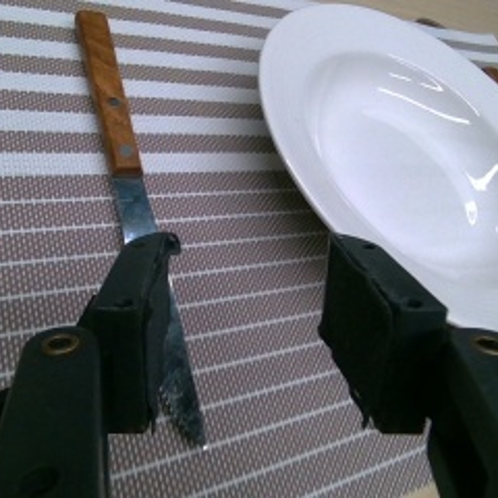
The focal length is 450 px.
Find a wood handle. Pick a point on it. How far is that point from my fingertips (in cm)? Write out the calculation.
Where the fingertips would meet: pixel (250, 279), depth ≈ 11.4 cm
Wood handle: pixel (94, 32), depth ≈ 21.9 cm
Forward = object depth - fingertip depth = 21.9 - 11.4 = 10.5 cm
Right of the fingertips ≈ -6.7 cm
Down from the fingertips ≈ -11.3 cm
Distance = √(forward² + right² + down²) = √(10.5² + (-6.7)² + (-11.3)²) = 16.8 cm
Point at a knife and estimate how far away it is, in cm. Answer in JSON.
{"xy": [179, 397], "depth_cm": 15.7}
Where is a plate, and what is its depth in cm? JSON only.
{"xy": [430, 171], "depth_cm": 26.5}
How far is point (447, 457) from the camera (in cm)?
6.9
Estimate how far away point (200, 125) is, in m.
0.23
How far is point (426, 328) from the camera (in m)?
0.07
